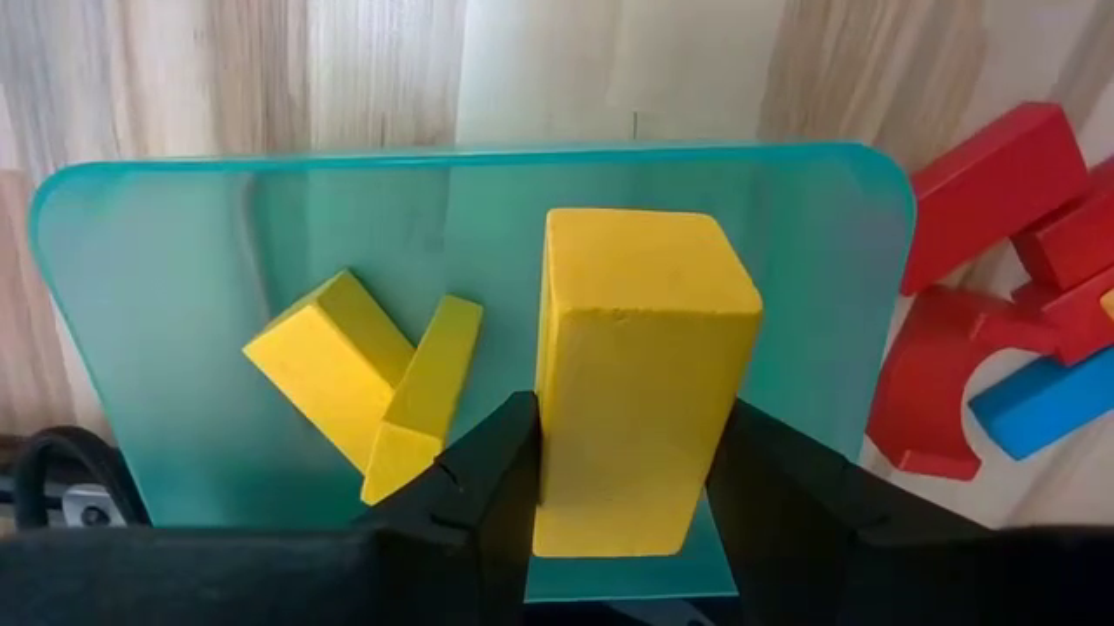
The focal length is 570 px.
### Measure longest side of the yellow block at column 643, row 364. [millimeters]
64 millimeters.

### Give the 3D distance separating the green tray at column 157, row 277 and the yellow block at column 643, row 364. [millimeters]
186 millimeters.

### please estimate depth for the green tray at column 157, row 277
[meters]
0.188 meters.

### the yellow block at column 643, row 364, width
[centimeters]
2.9 centimeters.

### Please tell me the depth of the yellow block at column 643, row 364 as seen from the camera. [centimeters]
7.8 centimeters.

